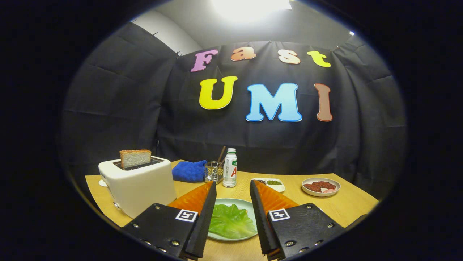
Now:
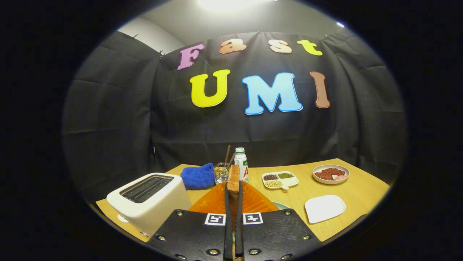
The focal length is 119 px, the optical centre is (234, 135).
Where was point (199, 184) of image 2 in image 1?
[189, 177]
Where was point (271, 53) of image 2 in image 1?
[279, 63]
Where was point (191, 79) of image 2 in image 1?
[201, 82]
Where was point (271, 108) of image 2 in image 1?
[271, 117]
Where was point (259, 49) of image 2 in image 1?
[268, 58]
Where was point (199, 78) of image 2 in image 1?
[208, 82]
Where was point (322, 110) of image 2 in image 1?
[324, 123]
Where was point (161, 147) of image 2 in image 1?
[164, 142]
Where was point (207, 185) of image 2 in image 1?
[196, 179]
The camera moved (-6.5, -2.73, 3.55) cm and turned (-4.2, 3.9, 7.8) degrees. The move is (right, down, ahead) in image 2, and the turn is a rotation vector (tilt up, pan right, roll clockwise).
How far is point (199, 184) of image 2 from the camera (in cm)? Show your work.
In image 1: (189, 177)
Lens distortion: too large to triangulate
Depth by eye ≈ 46.7 cm
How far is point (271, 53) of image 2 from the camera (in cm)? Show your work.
In image 1: (279, 63)
Lens distortion: too large to triangulate
Depth by eye ≈ 64.2 cm
